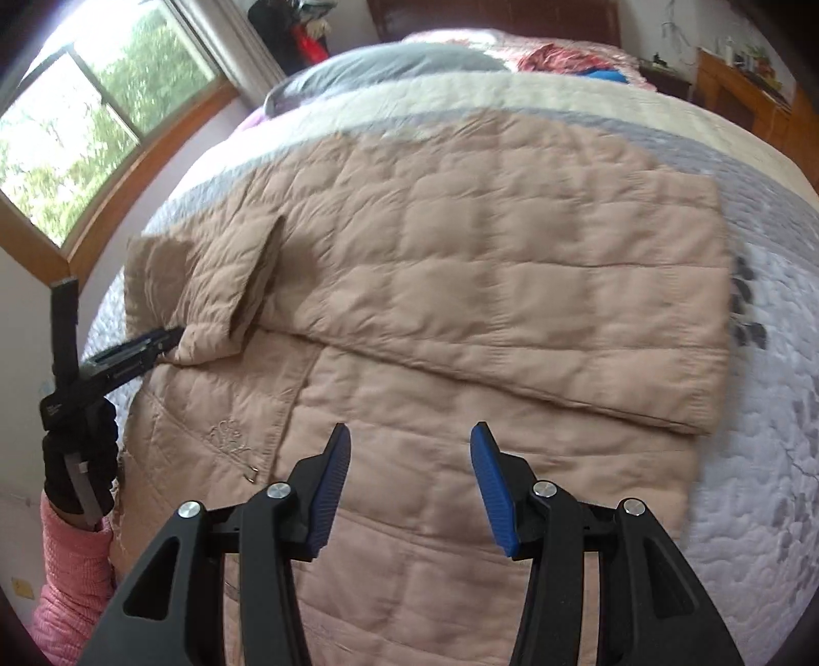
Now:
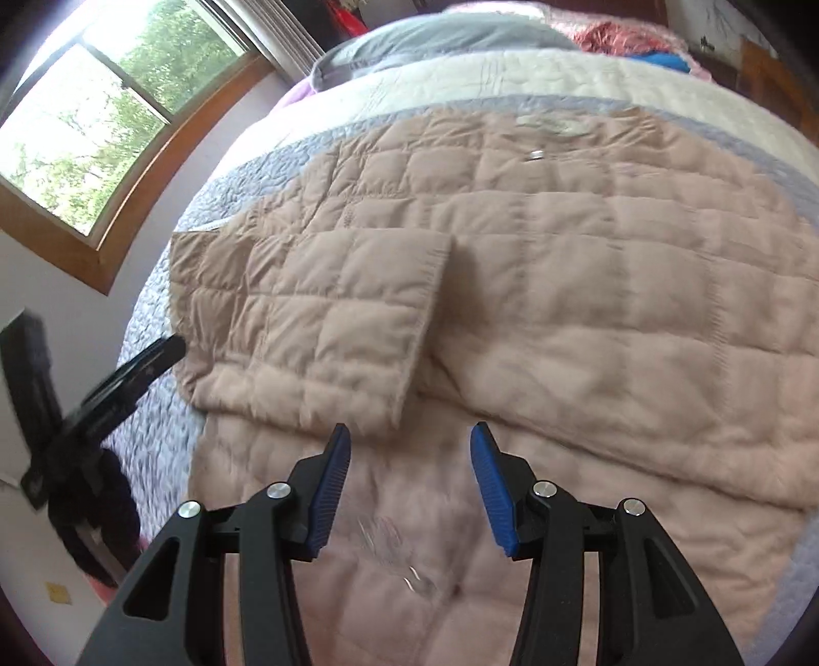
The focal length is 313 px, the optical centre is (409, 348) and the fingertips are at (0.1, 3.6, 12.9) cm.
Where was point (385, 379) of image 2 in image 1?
[225, 310]
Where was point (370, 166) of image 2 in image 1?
[271, 182]
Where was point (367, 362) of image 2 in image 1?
[221, 302]
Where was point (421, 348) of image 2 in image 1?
[246, 286]
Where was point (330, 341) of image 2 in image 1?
[207, 295]
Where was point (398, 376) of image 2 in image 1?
[231, 306]
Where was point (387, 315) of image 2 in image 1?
[233, 270]
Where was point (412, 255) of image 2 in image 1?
[255, 231]
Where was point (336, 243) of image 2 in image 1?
[227, 235]
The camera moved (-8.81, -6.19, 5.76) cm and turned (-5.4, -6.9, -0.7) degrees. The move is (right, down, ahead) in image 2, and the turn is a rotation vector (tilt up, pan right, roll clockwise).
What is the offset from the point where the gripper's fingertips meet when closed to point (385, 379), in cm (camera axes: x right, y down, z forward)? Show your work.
Match in image 1: (225, 310)
Lens distortion: too large to triangulate
Estimated depth ≈ 15.9 cm
Right of the camera = (x - centre x) · depth / focal length = (385 - 409) · 15.9 / 313 = -1.2 cm
Down from the camera = (y - centre y) · depth / focal length = (379 - 348) · 15.9 / 313 = 1.6 cm
From the fingertips = (right, down, depth) - fingertips = (-1.2, 1.6, 15.9) - (0.1, 3.6, 12.9) = (-1.3, -2.0, 3.0) cm
Is that point where the fingertips would close? no
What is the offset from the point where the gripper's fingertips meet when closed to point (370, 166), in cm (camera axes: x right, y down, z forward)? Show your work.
Match in image 1: (271, 182)
Lens distortion: too large to triangulate
Estimated depth ≈ 24.2 cm
Right of the camera ≈ -3.4 cm
Down from the camera ≈ -16.2 cm
From the fingertips = (right, down, depth) - fingertips = (-3.4, -16.2, 24.2) - (0.1, 3.6, 12.9) = (-3.5, -19.8, 11.3) cm
Is that point where the fingertips would close? no
